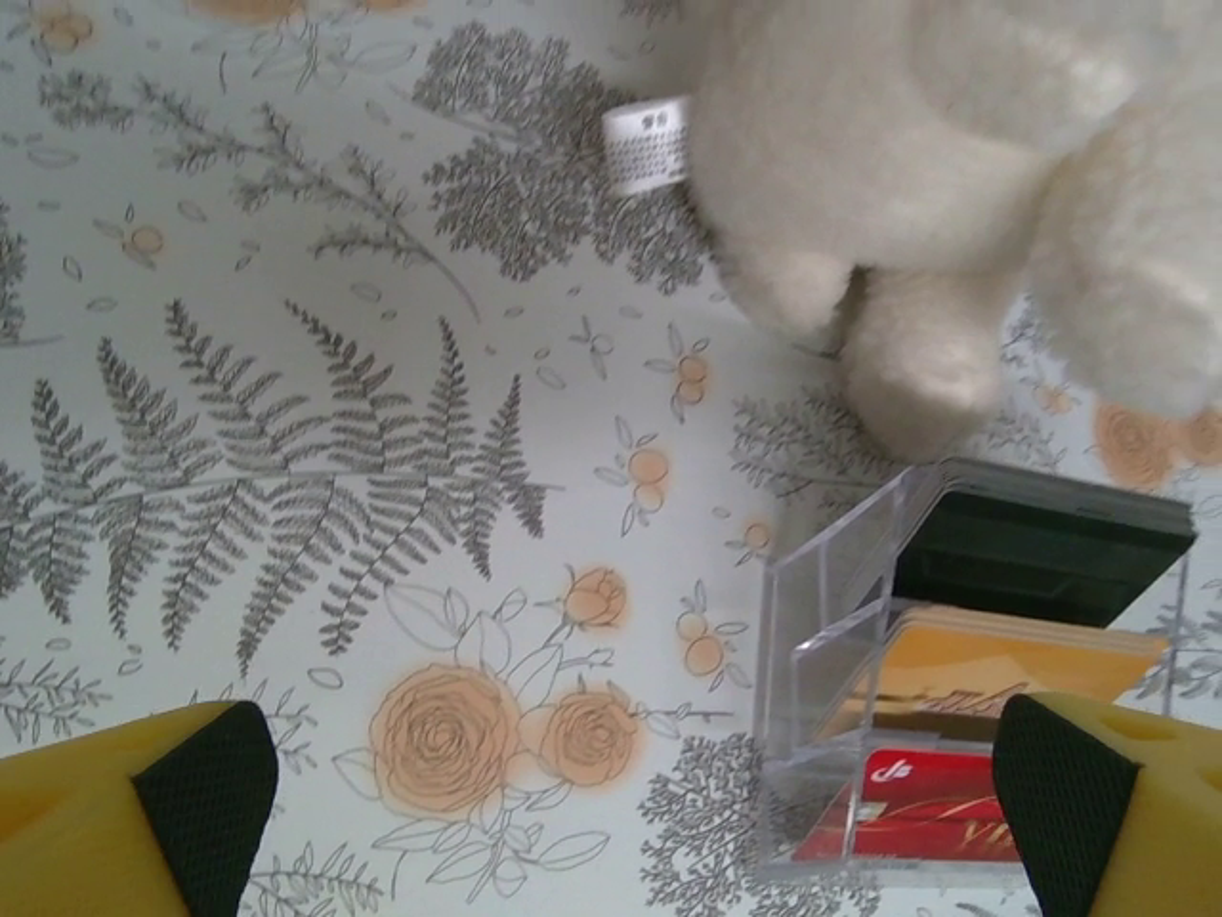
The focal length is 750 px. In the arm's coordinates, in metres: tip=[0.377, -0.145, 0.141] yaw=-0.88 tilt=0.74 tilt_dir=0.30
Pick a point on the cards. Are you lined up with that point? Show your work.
Cards: pixel (898, 812)
Going straight down, the gripper lands at: (484, 677)
Gap right in the picture: about 0.114 m
Gap up in the picture: about -0.040 m
Picture right, in the arm's axes = (cos(yaw), sin(yaw)) = (cos(-0.88), sin(-0.88)) = (0.637, -0.771)
Picture up, in the arm's axes = (-sin(yaw), cos(yaw)) = (0.771, 0.637)
Move = gap right * picture right + gap up * picture up = 0.114 * (0.637, -0.771) + (-0.040) * (0.771, 0.637) = (0.042, -0.113) m
New position = tip + move = (0.377, -0.145) + (0.042, -0.113) = (0.419, -0.258) m
Distance to move = sqrt(0.042^2 + (-0.113)^2) = 0.121 m
Lined up (within 0.02 m)? 0.121 >= 0.02, so no
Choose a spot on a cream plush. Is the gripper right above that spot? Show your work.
Cream plush: pixel (955, 172)
Going straight down, the gripper lands at: (484, 677)
Gap right in the picture: about 0.097 m
Gap up in the picture: about 0.119 m
Picture right, in the arm's axes = (cos(yaw), sin(yaw)) = (cos(-0.88), sin(-0.88)) = (0.637, -0.771)
Picture up, in the arm's axes = (-sin(yaw), cos(yaw)) = (0.771, 0.637)
Move = gap right * picture right + gap up * picture up = 0.097 * (0.637, -0.771) + 0.119 * (0.771, 0.637) = (0.154, 0.001) m
New position = tip + move = (0.377, -0.145) + (0.154, 0.001) = (0.531, -0.144) m
Distance to move = sqrt(0.154^2 + 0.001^2) = 0.154 m
Lined up (within 0.02 m)? 0.154 >= 0.02, so no
